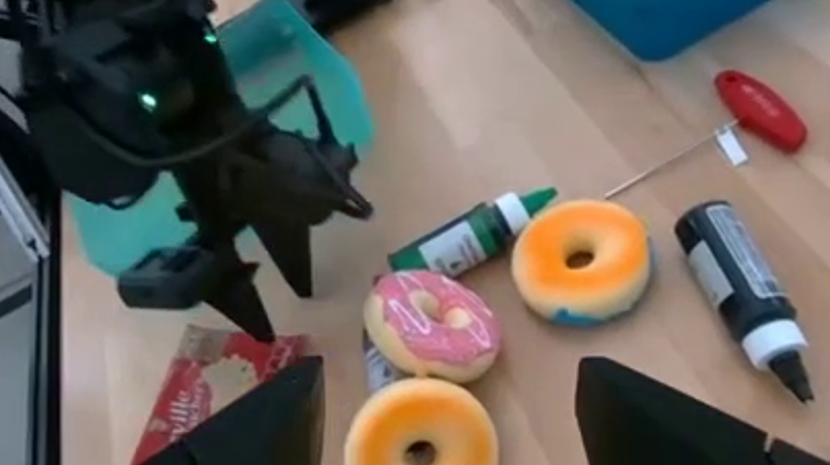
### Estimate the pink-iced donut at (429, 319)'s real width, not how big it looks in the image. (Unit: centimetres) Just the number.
7.9

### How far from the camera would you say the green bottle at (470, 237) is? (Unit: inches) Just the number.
17.2

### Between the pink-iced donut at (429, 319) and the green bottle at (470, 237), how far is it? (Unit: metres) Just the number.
0.080

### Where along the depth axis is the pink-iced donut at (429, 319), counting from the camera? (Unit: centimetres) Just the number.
38.1

